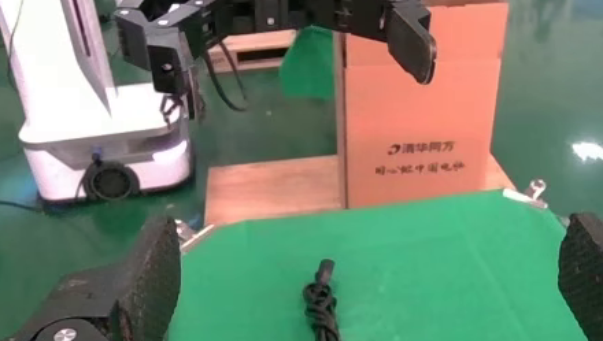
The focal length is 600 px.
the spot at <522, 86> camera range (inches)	54.9
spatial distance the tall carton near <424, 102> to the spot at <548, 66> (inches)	32.4
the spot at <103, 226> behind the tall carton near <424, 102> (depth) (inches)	8.2
